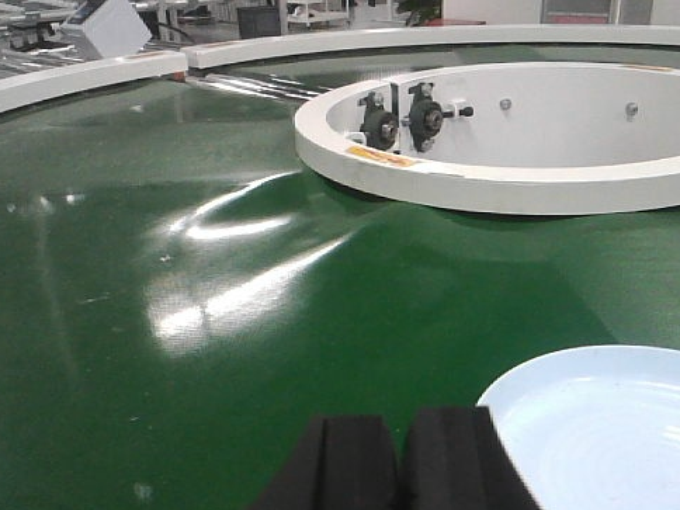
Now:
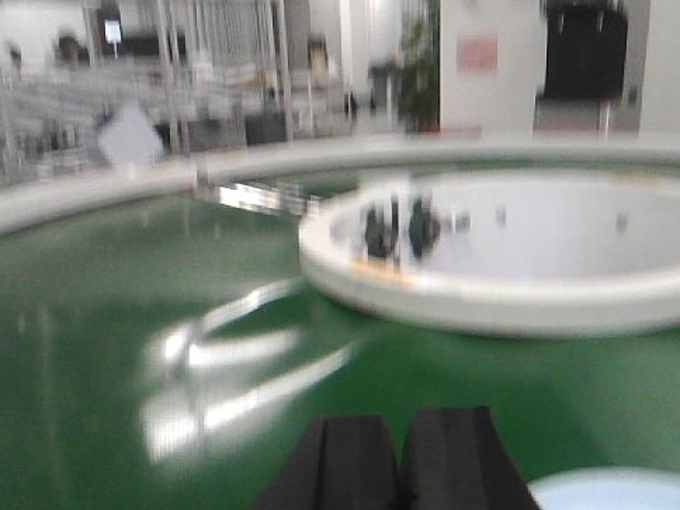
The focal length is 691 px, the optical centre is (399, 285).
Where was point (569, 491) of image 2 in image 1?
[570, 366]
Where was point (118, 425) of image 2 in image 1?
[118, 303]
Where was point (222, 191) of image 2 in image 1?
[214, 78]
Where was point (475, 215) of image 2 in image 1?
[478, 103]
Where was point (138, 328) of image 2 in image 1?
[133, 212]
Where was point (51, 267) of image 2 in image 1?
[41, 154]
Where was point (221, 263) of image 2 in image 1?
[216, 150]
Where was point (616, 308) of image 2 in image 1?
[623, 190]
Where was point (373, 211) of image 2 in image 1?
[371, 100]
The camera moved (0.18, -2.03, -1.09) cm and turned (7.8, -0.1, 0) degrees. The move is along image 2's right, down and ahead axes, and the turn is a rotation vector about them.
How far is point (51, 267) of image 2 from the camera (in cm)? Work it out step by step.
Match in image 1: (41, 154)
Lens distortion: small
With the camera's turn undone = (41, 154) rotated by (-7.8, 0.1, 0) degrees = (48, 250)
Disparity in y = 250 - 267 = -17 px
Pixels from centre = 250 - 285 = -35 px
Depth = (focal length * move down - pixels from centre * move ahead) / disparity = (691 * (-2.03) - (-35) * (-1.09)) / (-17) = (-1402.73 - 38.15) / (-17) = -1440.88 / (-17) = 84.8 cm
